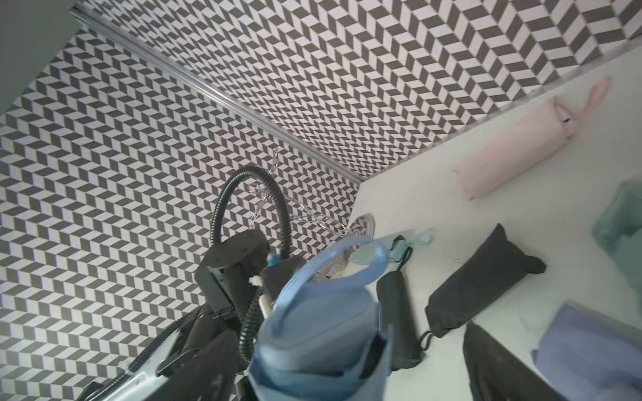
From the fingertips, how far forward (along the gripper axis) is the black sleeve at (482,288)? Give it in centimeters. A rough figure will do. It's 18 centimeters.
the 3d offset from hand to the pink umbrella at (514,149) in hand frame
Give it in centimeters. A rough figure will do. Head 30 centimeters right, 0 centimeters up and 31 centimeters forward.
On which side, left or right, of the fingers is the black sleeve at (482,288)? The black sleeve at (482,288)? right.
